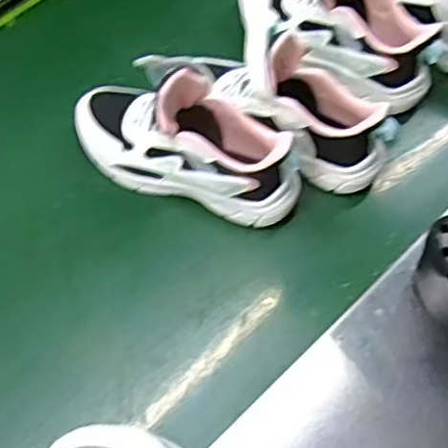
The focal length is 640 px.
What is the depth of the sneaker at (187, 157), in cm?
65.0
